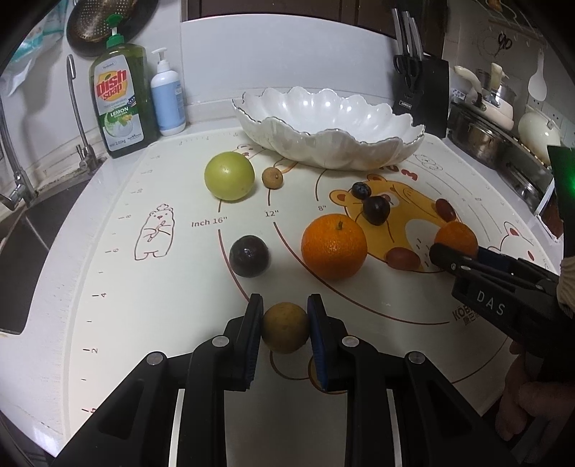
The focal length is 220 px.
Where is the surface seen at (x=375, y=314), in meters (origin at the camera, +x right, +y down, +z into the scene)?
(0.064, 0.049, 0.140)

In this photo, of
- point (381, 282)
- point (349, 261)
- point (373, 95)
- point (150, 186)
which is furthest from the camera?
point (373, 95)

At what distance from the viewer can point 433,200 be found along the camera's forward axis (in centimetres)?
24.1

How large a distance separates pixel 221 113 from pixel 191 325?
17.38 inches

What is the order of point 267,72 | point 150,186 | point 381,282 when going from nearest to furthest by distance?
point 381,282 → point 150,186 → point 267,72

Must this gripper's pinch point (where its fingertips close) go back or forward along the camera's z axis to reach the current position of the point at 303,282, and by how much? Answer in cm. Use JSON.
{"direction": "forward", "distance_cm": 2.7}

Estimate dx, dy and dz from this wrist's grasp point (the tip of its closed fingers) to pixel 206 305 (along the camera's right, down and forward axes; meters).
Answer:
(-0.054, 0.007, 0.011)

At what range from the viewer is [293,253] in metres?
0.174

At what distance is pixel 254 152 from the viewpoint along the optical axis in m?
0.293

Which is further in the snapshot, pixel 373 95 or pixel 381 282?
pixel 373 95

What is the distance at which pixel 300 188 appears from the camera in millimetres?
234

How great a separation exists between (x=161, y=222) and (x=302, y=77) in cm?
43.9

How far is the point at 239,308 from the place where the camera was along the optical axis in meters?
0.142

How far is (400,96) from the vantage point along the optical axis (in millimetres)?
406

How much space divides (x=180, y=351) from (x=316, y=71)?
21.79 inches

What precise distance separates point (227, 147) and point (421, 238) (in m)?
0.288

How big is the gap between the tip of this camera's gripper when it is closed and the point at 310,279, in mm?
35

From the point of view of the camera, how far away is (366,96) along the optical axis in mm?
449

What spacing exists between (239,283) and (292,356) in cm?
6.3

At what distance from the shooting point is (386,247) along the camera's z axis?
0.182 meters

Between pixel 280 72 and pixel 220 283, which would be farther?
pixel 280 72

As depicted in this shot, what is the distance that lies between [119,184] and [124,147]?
127 mm

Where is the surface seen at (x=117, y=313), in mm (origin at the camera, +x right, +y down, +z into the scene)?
(-129, 54, 128)

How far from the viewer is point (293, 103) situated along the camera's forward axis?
359mm

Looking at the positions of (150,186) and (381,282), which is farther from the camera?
(150,186)

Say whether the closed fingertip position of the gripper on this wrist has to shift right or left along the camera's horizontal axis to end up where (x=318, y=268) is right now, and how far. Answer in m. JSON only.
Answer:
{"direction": "right", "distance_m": 0.023}

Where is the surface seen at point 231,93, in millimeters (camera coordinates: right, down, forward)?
(-115, -328, 390)
